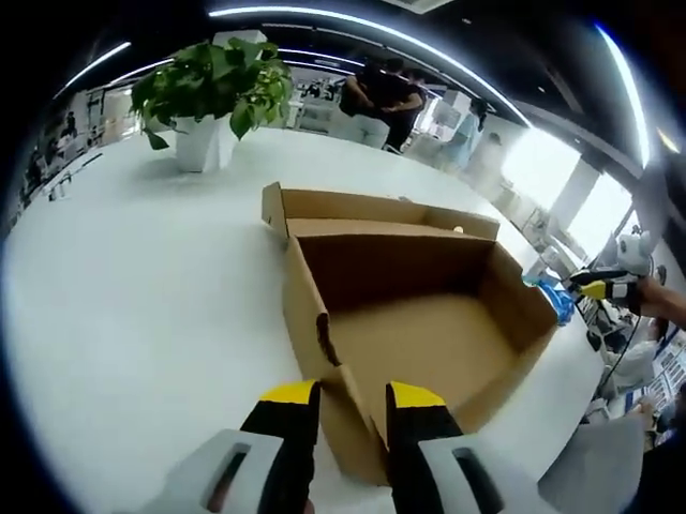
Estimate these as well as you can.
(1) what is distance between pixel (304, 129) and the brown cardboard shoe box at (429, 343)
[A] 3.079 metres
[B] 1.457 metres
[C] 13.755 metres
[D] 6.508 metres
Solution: [A] 3.079 metres
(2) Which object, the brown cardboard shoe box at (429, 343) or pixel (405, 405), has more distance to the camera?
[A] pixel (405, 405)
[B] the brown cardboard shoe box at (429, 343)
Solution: [B] the brown cardboard shoe box at (429, 343)
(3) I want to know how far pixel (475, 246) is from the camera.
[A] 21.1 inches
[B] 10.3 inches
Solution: [B] 10.3 inches
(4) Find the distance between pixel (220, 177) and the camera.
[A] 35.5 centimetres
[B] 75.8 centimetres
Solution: [A] 35.5 centimetres
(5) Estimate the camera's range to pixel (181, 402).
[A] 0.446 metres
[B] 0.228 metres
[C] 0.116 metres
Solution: [C] 0.116 metres
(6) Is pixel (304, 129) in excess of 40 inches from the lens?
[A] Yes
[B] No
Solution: [A] Yes
